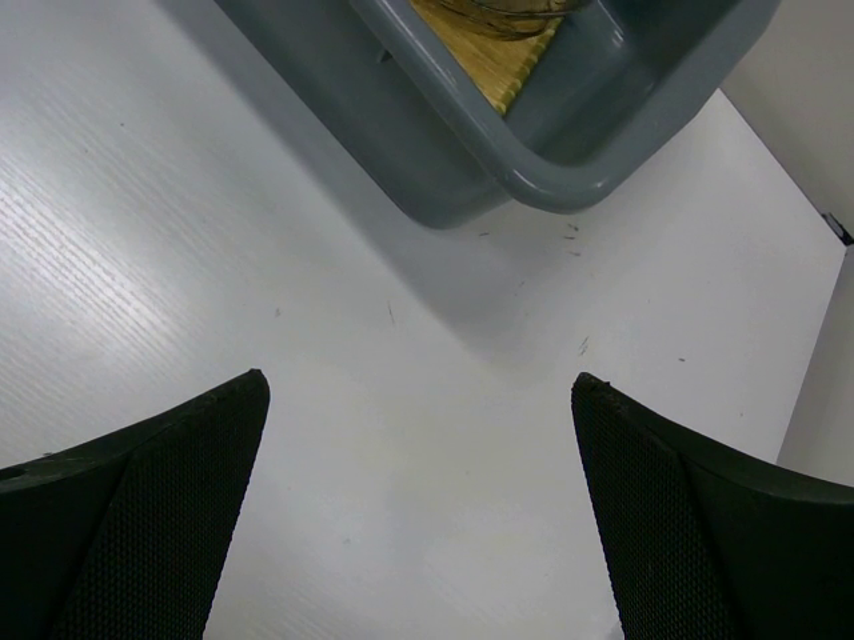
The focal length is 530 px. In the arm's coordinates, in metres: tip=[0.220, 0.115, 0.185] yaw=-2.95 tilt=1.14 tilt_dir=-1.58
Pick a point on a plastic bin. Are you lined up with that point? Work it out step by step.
Plastic bin: at (630, 70)
Where the gripper would land, going straight down: (308, 409)
Error right in the image ≈ 0.255 m
Error up in the image ≈ 0.298 m
Image right, in the arm's axes = (cos(yaw), sin(yaw)) = (cos(-2.95), sin(-2.95)) = (-0.982, -0.190)
Image up, in the arm's axes = (-sin(yaw), cos(yaw)) = (0.190, -0.982)
Move = error right * image right + error up * image up = 0.255 * (-0.982, -0.190) + 0.298 * (0.190, -0.982) = (-0.194, -0.341) m
New position = tip + move = (0.220, 0.115) + (-0.194, -0.341) = (0.026, -0.226) m
Distance to move = sqrt((-0.194)^2 + (-0.341)^2) = 0.392 m
Lined up (within 0.02 m)? 0.392 >= 0.02, so no
